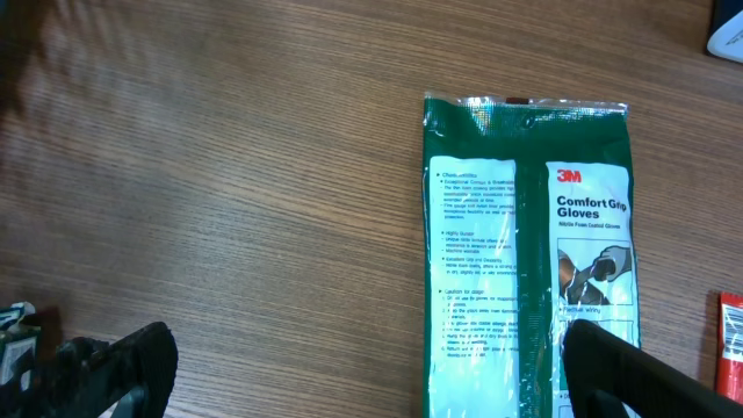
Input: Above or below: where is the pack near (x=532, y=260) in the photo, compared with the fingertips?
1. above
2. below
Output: 1. above
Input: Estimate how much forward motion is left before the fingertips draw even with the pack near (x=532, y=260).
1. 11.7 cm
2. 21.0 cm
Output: 1. 11.7 cm
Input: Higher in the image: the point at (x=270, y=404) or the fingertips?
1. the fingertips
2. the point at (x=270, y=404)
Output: 1. the fingertips
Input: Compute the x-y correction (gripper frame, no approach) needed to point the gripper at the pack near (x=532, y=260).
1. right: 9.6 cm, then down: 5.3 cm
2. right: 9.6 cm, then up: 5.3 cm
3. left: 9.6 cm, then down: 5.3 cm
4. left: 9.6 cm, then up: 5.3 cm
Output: 1. right: 9.6 cm, then down: 5.3 cm
